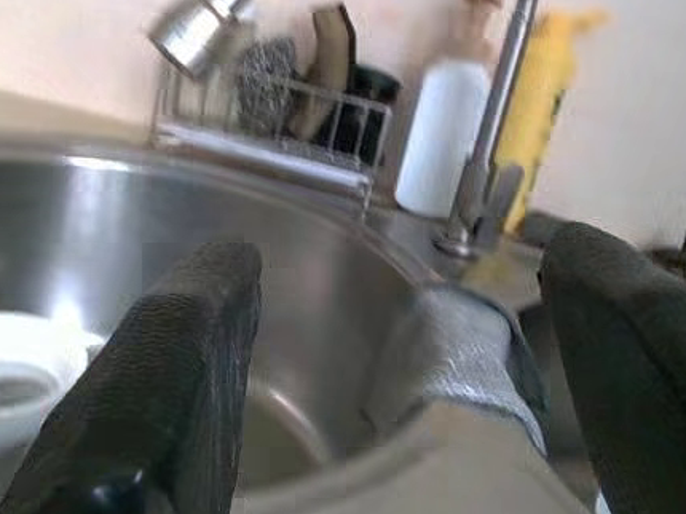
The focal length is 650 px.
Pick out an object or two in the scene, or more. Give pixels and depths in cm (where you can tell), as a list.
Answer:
- yellow bottle (541, 99): 52.7 cm
- wire rack (270, 130)
- white bottle (449, 133): 52.4 cm

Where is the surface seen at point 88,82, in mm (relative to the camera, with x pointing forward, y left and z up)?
(606, 243, 167)

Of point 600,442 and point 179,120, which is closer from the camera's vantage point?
point 600,442

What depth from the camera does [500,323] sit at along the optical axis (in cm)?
39.2

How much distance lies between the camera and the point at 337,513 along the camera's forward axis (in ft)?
0.713

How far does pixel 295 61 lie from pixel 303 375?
0.256 m

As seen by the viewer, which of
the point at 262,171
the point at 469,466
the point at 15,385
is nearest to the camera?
the point at 469,466

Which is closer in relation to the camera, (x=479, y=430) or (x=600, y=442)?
(x=600, y=442)

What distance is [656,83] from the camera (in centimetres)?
54.6

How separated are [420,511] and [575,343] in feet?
0.519

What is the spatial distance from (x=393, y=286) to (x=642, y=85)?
0.298 metres

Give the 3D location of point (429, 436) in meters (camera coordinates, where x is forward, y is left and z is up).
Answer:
(0.274, -0.036, -0.074)

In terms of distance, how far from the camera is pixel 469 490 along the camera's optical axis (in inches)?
9.68

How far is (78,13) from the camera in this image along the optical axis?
1.919ft

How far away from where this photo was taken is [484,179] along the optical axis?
1.565ft

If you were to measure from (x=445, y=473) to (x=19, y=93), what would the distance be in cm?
56.3

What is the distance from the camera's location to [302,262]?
511 millimetres

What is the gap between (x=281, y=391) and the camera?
1.742ft
